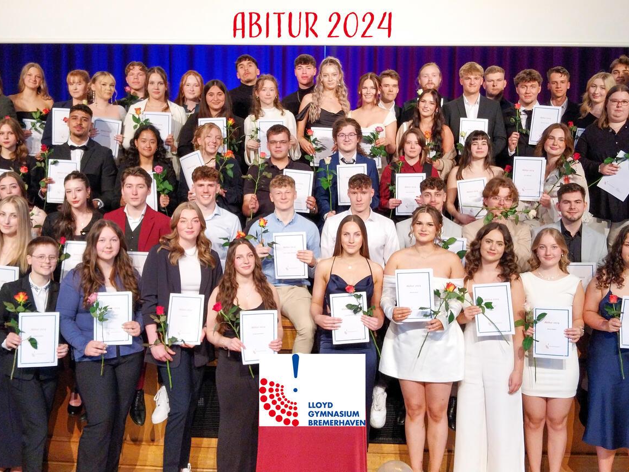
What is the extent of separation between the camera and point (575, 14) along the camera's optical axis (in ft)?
28.1

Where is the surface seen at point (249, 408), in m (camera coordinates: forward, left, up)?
(4.56, 0.36, -0.96)

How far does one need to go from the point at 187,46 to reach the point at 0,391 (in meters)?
5.65

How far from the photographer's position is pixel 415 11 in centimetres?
868

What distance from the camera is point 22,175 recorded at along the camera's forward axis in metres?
5.90

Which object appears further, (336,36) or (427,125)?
(336,36)

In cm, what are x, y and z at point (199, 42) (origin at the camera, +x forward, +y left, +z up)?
(888, 124, 208)

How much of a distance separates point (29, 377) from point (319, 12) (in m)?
5.52

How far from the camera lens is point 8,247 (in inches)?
190

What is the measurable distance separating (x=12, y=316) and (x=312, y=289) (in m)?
1.76

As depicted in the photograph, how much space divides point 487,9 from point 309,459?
5.97m

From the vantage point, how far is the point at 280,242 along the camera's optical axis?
4987 millimetres

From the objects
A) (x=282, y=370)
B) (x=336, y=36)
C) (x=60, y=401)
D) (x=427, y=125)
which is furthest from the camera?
(x=336, y=36)

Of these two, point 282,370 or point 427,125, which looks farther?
point 427,125

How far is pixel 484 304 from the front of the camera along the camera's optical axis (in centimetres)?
430

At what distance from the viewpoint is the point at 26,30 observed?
8.95 meters

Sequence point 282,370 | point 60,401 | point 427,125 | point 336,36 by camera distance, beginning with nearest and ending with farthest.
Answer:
point 282,370 → point 60,401 → point 427,125 → point 336,36

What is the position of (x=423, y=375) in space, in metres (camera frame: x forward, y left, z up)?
(4.47, -0.60, -0.76)

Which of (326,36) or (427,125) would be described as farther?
(326,36)

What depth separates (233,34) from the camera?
29.1 ft

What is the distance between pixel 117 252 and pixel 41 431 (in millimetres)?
1071

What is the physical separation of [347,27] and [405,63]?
0.95 meters

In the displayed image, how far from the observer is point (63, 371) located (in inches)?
197
